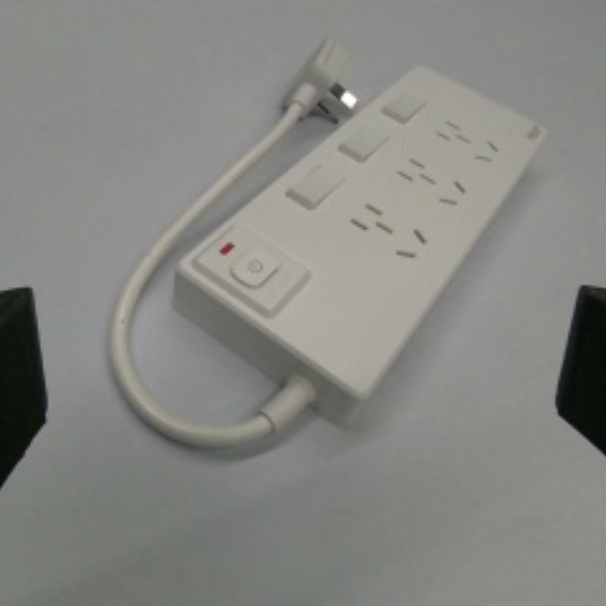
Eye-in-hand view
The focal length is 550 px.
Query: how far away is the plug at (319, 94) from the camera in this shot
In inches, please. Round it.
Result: The distance between the lens and the plug at (319, 94) is 12 inches.
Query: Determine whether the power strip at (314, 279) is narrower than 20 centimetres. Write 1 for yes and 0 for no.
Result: 1
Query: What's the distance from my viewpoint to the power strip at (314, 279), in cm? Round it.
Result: The camera sees the power strip at (314, 279) at a depth of 21 centimetres.
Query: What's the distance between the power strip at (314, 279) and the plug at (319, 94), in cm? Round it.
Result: The plug at (319, 94) lies at a distance from the power strip at (314, 279) of about 13 centimetres.
